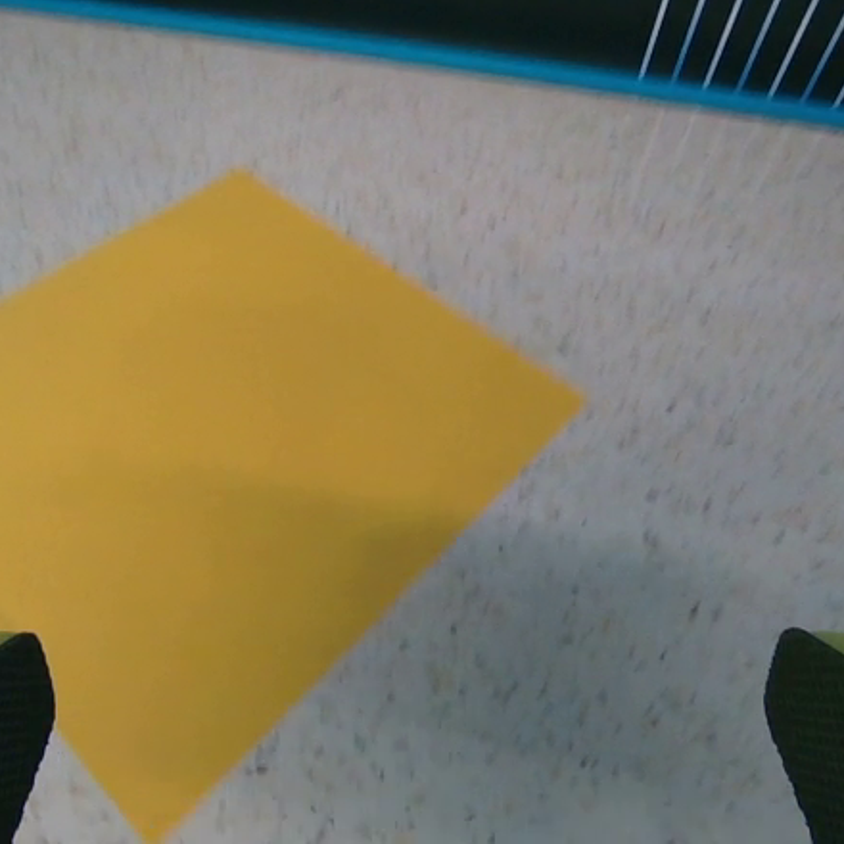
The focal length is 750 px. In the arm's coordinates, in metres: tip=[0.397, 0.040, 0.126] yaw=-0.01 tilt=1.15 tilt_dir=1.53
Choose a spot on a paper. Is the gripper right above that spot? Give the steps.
Paper: pixel (179, 461)
Going straight down, the gripper lands at: (378, 834)
Offset right in the image: about -0.066 m
Offset up in the image: about 0.105 m
Image right, in the arm's axes = (cos(yaw), sin(yaw)) = (cos(-0.01), sin(-0.01)) = (1.000, -0.010)
Image up, in the arm's axes = (-sin(yaw), cos(yaw)) = (0.010, 1.000)
Move = offset right * image right + offset up * image up = -0.066 * (1.000, -0.010) + 0.105 * (0.010, 1.000) = (-0.065, 0.106) m
Goal = tip + move = (0.397, 0.040) + (-0.065, 0.106) = (0.332, 0.146) m
Length of the move = sqrt((-0.065)^2 + 0.106^2) = 0.124 m
Lined up (within 0.02 m)? 0.124 >= 0.02, so no
